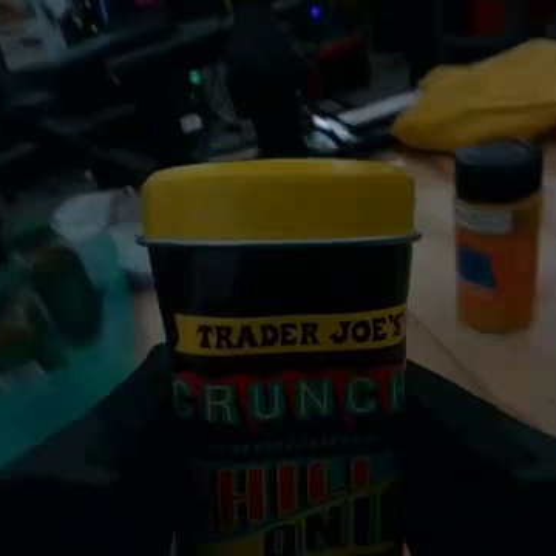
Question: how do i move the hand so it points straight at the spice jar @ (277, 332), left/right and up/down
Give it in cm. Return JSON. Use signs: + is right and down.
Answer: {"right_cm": -0.5, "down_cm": -2.2}

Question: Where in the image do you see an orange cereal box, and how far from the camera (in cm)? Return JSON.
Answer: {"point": null, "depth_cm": null}

